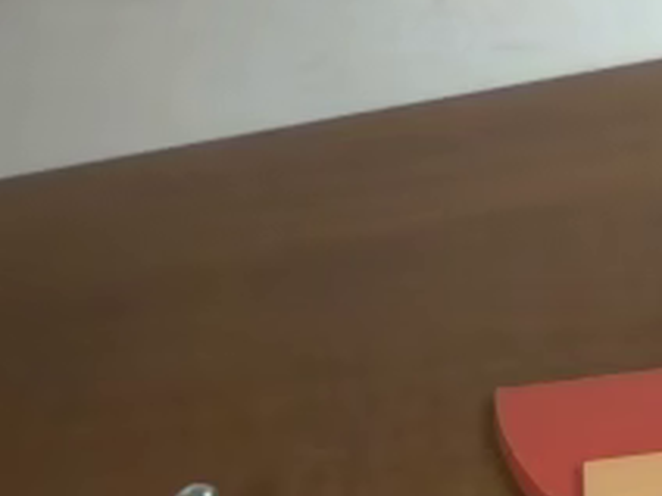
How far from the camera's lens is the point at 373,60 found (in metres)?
0.63

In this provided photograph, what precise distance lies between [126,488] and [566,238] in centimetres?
21.3

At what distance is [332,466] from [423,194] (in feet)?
0.64

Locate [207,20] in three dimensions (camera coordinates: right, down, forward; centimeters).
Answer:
(-7.3, -14.0, 63.6)

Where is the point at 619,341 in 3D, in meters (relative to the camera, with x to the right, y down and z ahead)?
(0.112, 0.037, 0.383)

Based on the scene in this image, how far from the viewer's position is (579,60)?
1.983 ft

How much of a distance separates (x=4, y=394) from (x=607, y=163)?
304 millimetres

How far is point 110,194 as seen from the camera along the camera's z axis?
0.64 metres

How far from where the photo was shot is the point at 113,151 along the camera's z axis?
2.283ft

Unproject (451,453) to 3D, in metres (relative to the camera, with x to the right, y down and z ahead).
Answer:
(0.043, 0.073, 0.359)

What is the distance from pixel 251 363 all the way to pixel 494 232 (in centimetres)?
12.9

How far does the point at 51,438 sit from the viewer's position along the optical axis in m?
0.44

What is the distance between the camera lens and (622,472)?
30.4cm

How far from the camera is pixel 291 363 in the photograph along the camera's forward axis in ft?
1.43

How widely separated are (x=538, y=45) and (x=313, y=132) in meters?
0.15

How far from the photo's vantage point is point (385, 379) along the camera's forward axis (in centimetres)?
40.6

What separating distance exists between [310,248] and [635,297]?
17.4 cm

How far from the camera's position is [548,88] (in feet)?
1.96
